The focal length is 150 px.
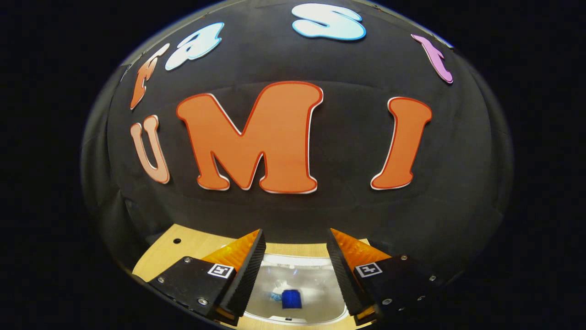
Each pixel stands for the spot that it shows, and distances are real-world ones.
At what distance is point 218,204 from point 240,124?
0.959 ft

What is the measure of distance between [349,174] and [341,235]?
0.241 metres

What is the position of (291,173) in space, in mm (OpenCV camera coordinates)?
(-5, 12, 332)

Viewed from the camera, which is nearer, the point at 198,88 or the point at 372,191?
the point at 198,88

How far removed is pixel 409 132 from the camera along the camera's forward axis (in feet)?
0.889

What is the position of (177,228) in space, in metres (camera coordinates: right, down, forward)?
(-0.634, 0.369, 0.544)

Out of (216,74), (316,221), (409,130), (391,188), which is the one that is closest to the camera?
(216,74)

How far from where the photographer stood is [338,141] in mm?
298

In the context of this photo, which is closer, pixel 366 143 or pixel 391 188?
pixel 366 143

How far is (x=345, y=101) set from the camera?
255 mm

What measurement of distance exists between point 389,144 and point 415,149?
96mm

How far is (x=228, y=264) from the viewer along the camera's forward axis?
7.4 centimetres

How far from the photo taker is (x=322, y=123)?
27.9 centimetres

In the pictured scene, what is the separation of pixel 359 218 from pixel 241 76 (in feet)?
1.816

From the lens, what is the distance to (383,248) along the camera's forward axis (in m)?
0.506

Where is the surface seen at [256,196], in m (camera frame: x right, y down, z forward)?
(-0.099, 0.083, 0.375)

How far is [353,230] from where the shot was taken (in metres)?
0.457

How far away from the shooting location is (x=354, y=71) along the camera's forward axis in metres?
0.222

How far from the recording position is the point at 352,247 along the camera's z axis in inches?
3.82

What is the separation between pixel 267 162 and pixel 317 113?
0.160 metres

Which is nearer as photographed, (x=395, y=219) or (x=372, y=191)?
(x=372, y=191)

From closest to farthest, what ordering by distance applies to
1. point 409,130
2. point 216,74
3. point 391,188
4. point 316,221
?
point 216,74 → point 409,130 → point 391,188 → point 316,221

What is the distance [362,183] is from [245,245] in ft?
1.090
